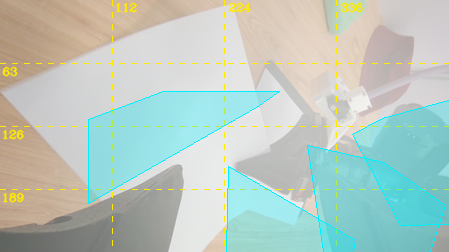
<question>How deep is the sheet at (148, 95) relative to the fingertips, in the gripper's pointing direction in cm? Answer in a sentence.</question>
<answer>Projected onto the approach axis, the distance from the fingertips to the sheet at (148, 95) comes to 13.0 centimeters.</answer>
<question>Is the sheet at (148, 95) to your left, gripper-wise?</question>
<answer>yes</answer>
